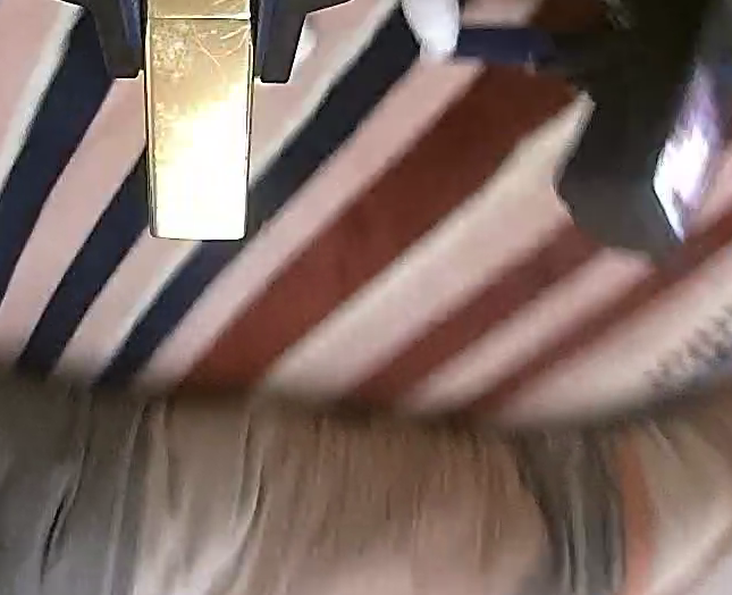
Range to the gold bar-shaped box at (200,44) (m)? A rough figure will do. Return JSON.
{"result_m": 0.11}
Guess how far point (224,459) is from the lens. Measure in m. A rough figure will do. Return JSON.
{"result_m": 0.58}
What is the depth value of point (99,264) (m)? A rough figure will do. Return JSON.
{"result_m": 0.46}
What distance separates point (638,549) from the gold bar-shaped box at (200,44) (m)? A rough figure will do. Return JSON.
{"result_m": 0.80}
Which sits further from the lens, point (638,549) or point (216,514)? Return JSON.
{"result": "point (638,549)"}
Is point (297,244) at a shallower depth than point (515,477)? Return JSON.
{"result": true}
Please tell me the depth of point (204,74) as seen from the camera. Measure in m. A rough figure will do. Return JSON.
{"result_m": 0.11}
